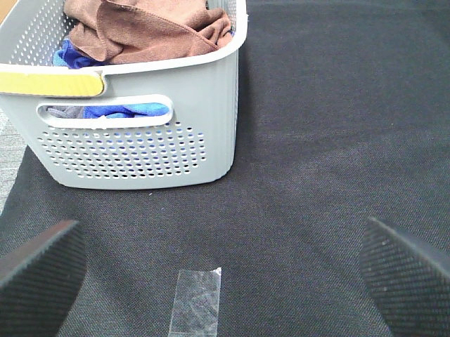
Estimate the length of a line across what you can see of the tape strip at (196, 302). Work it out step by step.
Actual size ~ 4.4 cm
Edges: (173, 300), (218, 304)
Size in pixels = sqrt((218 - 173)**2 + (304 - 300)**2) = 45 px
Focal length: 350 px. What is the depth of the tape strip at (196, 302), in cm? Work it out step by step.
Depth = focal length * actual size / size in pixels = 350 * 4.4 / 45 = 34.2 cm
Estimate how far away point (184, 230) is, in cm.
39.5
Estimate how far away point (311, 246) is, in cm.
37.7
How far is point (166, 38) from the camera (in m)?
0.467
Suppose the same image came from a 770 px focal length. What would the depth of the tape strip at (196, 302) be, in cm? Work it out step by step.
Depth = focal length * actual size / size in pixels = 770 * 4.4 / 45 = 75.3 cm
